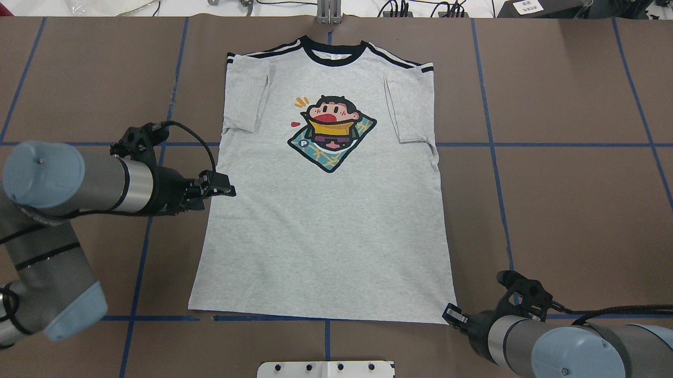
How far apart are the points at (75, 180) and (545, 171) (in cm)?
92.6
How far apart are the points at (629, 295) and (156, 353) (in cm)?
99.3
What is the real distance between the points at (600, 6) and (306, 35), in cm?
92.7
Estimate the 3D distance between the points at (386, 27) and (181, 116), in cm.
60.3
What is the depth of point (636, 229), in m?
0.830
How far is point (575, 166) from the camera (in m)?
0.889
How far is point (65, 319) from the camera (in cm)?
47.4
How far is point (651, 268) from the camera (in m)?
0.799
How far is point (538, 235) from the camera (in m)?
0.825
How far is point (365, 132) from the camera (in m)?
0.908
